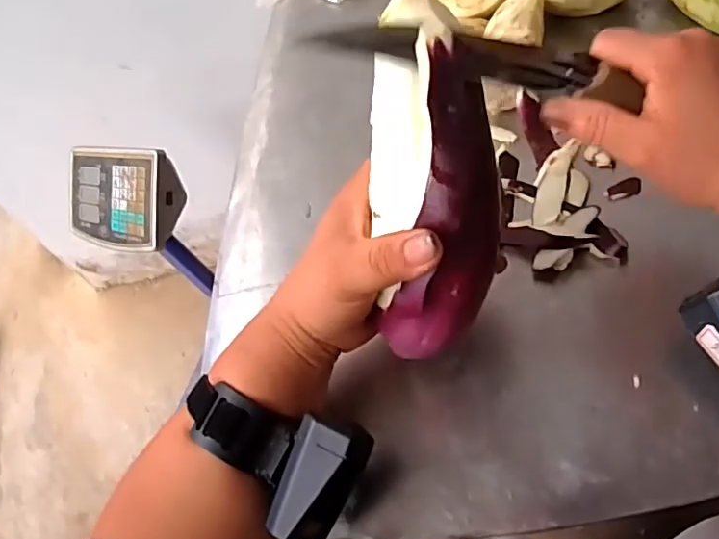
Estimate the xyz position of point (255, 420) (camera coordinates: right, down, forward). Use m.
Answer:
(-0.053, 0.076, 0.289)

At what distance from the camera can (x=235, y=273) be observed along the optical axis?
1.437 feet

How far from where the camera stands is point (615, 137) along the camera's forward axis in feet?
0.78

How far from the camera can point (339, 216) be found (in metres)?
0.30

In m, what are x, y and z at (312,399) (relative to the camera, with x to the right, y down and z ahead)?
(-0.026, 0.070, 0.314)

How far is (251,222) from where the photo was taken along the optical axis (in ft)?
1.51

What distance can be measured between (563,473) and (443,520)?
70 millimetres

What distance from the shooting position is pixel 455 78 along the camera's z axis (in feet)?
0.79

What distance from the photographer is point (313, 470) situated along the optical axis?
276 mm

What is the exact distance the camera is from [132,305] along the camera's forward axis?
1617 mm

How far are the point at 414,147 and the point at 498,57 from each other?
5.8cm

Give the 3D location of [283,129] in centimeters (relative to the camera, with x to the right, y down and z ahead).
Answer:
(-6.9, -12.5, 51.8)

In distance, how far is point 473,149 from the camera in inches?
10.00

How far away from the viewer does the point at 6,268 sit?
1.99 m
